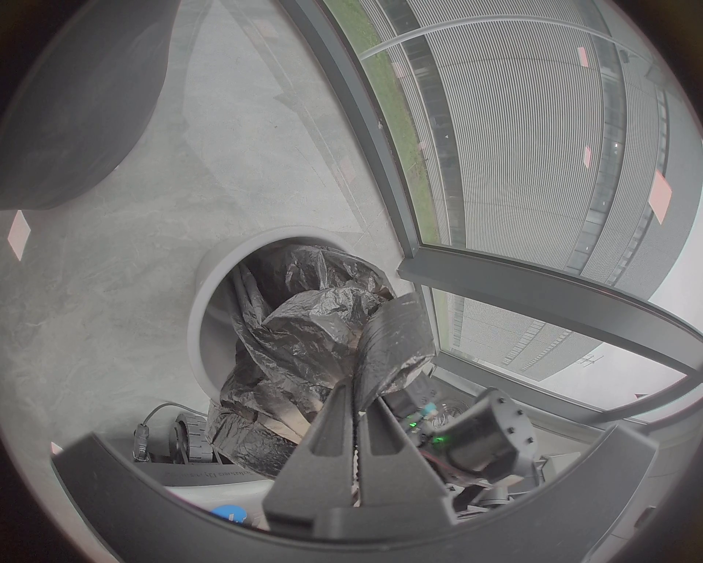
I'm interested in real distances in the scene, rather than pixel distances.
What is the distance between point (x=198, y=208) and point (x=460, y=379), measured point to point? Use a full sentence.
A straight line from point (x=198, y=208) to point (x=460, y=379) would be 95.4 in long.
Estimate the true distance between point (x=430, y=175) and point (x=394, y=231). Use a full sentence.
Going straight from point (x=430, y=175) to point (x=394, y=231) covers 9.9 in.
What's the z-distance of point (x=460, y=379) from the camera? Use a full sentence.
The camera's distance to point (x=460, y=379) comes out to 70.0 in.
